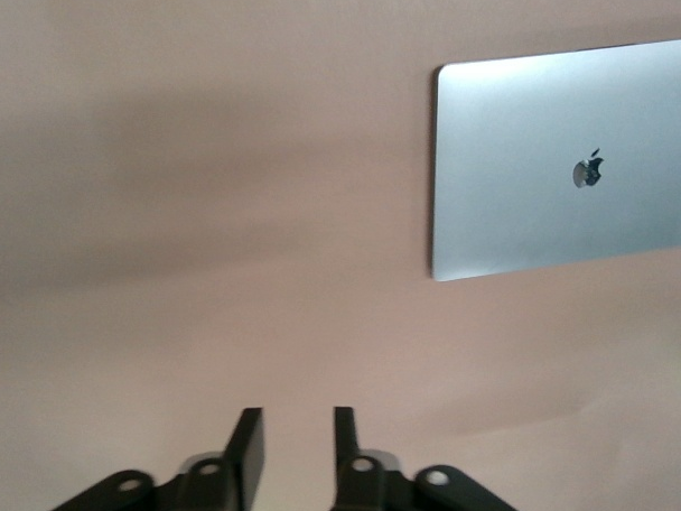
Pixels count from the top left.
### Forward gap along the gripper's axis between gripper tips and the laptop (millimetres)? Digits only.
265

### How far to the side of the end effector does the laptop lie (millimetres)? Digits only. Count left as positive.
-233

